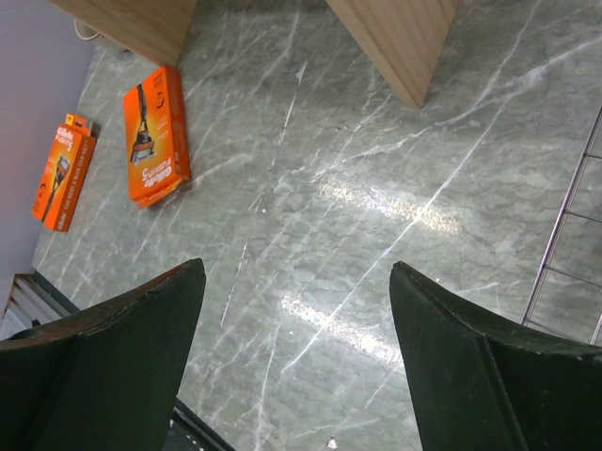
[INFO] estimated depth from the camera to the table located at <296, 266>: 15.3 in
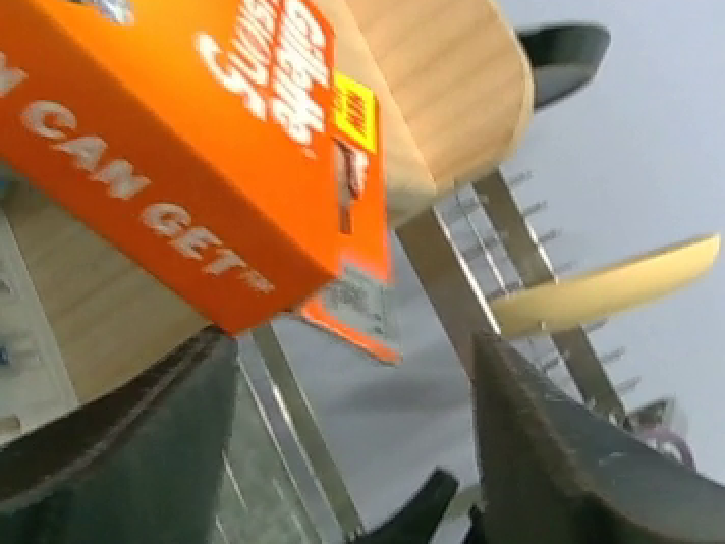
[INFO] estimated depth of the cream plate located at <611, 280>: 19.3 in
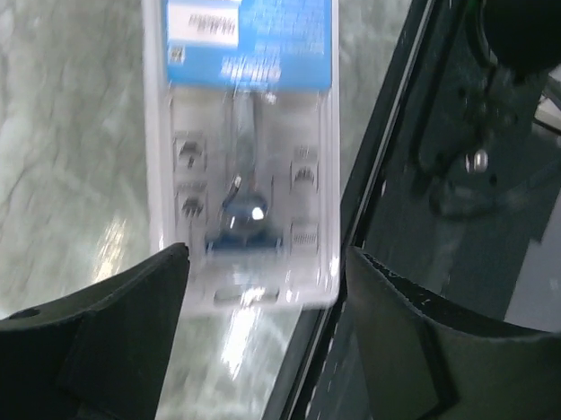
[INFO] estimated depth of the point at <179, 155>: 7.3 in
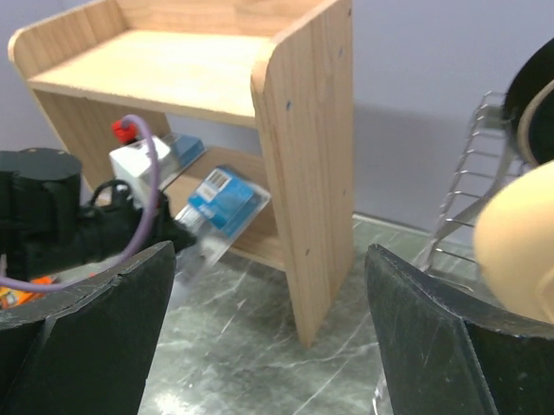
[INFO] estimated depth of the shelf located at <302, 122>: 15.2 in
